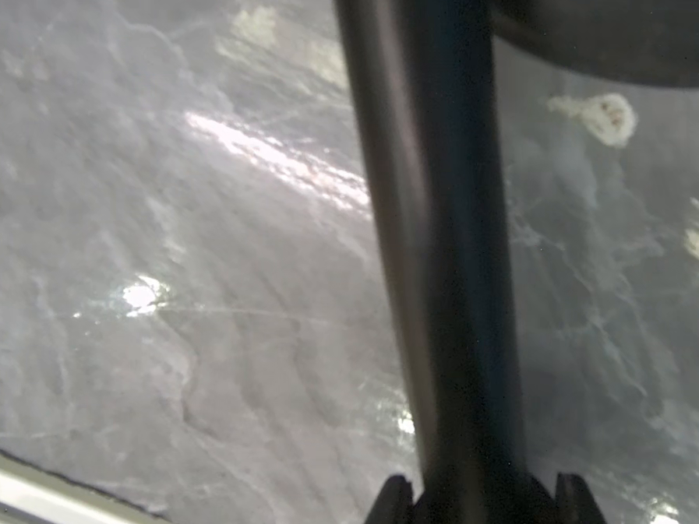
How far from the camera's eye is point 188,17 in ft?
0.301

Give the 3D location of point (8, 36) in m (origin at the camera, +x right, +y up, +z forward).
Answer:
(-0.055, 0.037, 0.104)

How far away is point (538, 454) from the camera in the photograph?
0.348 feet

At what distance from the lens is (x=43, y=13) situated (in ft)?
0.328

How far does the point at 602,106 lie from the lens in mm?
75

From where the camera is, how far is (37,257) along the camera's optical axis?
0.405ft

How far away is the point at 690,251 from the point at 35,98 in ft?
0.386

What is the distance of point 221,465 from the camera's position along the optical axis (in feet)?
0.438

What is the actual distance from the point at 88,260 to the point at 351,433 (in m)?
0.061

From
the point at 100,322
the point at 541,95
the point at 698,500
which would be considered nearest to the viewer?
the point at 541,95

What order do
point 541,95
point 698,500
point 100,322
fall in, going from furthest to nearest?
point 100,322, point 698,500, point 541,95

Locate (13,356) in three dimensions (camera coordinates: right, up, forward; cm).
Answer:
(-6.8, -1.8, 13.8)

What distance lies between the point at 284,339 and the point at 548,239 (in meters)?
0.056

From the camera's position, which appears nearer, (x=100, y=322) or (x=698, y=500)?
(x=698, y=500)

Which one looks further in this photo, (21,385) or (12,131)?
(21,385)

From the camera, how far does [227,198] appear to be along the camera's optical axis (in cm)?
10.4

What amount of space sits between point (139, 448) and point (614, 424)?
10.5cm

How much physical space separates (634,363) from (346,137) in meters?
0.066

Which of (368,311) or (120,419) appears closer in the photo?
(368,311)

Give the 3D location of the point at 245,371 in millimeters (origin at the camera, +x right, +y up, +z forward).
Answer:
(-19, -20, 120)

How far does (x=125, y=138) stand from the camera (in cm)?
10.5

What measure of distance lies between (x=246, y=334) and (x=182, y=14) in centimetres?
5.6

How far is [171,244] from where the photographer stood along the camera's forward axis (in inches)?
4.40
